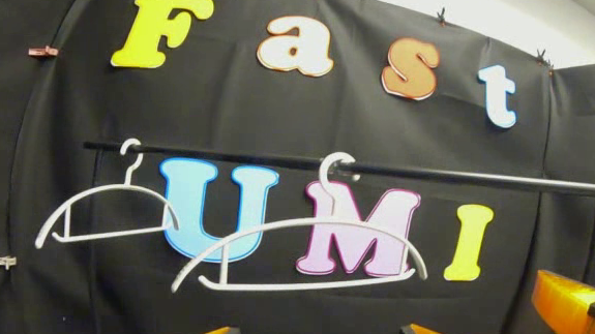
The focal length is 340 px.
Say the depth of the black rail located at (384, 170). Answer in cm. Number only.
39.7
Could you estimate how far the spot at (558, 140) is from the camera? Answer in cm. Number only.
94.6
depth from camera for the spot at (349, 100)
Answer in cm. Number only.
101.0
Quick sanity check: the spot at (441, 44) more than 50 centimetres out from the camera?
Yes.
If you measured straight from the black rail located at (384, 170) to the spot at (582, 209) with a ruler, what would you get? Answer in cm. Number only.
96.9
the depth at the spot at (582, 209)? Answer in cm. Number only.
81.4
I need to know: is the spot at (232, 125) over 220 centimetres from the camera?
No.
